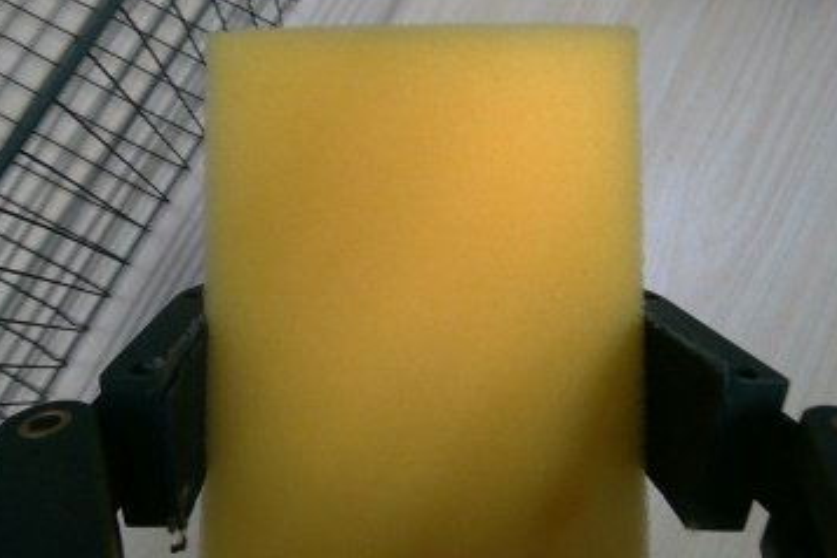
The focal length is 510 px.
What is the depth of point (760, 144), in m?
0.191
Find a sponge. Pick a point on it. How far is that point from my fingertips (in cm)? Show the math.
Where the fingertips would meet: pixel (414, 306), depth: about 11.2 cm
Sponge: pixel (423, 287), depth: about 7.1 cm
Forward = object depth - fingertip depth = 7.1 - 11.2 = -4.1 cm
Right of the fingertips: about -0.3 cm
Down from the fingertips: about -0.5 cm
Total distance = sqrt(forward^2 + right^2 + down^2) = sqrt((-4.1)^2 + (-0.3)^2 + (-0.5)^2) = 4.1 cm
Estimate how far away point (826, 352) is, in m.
0.180
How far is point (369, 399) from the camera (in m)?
0.072
